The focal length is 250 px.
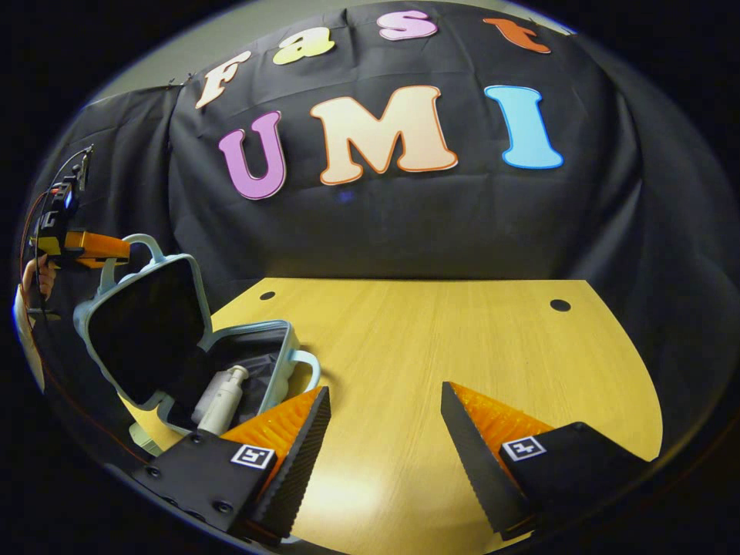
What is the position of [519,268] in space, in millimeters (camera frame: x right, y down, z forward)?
(446, -33, 641)

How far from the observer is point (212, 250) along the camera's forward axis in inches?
37.27

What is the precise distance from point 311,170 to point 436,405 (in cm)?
73.6

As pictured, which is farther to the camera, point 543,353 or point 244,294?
point 244,294

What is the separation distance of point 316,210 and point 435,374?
610mm

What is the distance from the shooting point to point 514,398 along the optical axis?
294mm

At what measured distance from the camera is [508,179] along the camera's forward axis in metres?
0.533

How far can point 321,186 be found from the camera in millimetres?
684

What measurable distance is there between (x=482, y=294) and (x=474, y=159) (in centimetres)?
41.2

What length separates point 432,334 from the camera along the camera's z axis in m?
0.499

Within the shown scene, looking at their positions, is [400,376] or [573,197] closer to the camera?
[400,376]

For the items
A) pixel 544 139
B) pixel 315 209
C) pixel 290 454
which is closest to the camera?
pixel 290 454

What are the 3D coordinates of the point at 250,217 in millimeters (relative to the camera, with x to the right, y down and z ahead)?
(-438, -248, 802)

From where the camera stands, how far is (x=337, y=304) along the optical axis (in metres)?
0.691

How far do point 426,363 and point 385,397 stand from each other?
0.110m

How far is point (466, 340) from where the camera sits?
0.460m

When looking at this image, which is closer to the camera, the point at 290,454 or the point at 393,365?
the point at 290,454

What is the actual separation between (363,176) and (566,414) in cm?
76.1

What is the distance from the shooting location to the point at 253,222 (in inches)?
31.79

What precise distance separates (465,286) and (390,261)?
0.795 feet

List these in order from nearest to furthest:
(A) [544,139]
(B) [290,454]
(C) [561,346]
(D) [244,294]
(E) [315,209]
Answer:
(B) [290,454] → (C) [561,346] → (A) [544,139] → (E) [315,209] → (D) [244,294]

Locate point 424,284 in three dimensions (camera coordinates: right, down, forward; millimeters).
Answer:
(163, 22, 727)

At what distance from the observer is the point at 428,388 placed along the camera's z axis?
36.2cm
